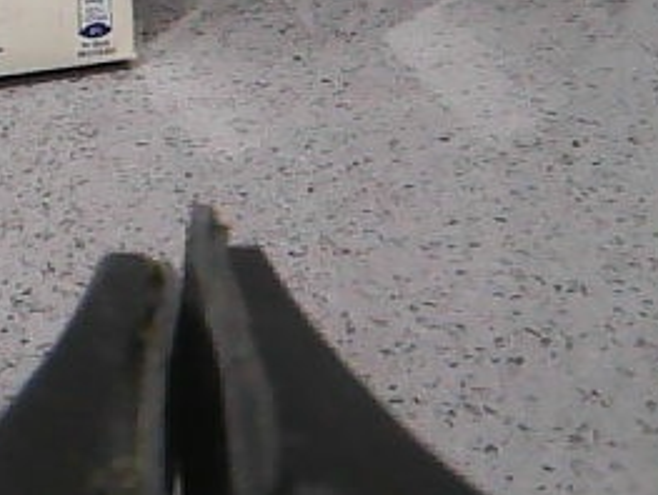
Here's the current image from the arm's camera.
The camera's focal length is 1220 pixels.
Which lies at the greater depth: point [111, 158] or point [251, 28]? point [251, 28]
So how far away from us is point [499, 23] in this picture (cm)? Digits only. 39.3
From the camera's point of view, which is nearer: point [258, 303] or point [11, 161]? point [258, 303]
How much distance separates the camera from point [389, 103] (cm)? Digits only. 34.6
How far off is point [251, 28] from point [416, 143] (cm)? Digits only. 9.1
What depth would a depth sensor at the camera report for point [416, 143] (cm)? Digits only. 32.6
